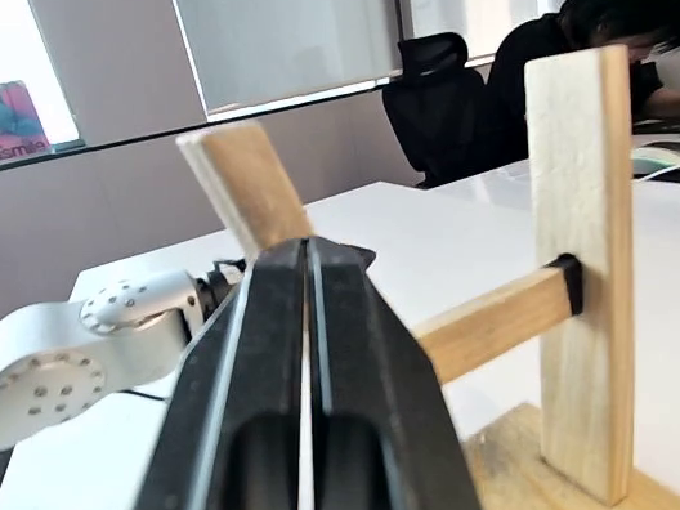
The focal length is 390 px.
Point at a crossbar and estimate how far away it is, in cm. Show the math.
Pixel: (493, 320)
Endpoints: (484, 293), (509, 350)
Apparent size = √((509 − 484)² + (350 − 293)²) = 62 px
Actual size ≈ 2.7 cm
Depth = focal length × actual size / apparent size = 390 × 2.7 / 62 = 17.0 cm
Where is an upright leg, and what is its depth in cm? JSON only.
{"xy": [593, 192], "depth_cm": 15.9}
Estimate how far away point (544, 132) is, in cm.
17.2
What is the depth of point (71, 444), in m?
0.327
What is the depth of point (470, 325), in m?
0.156
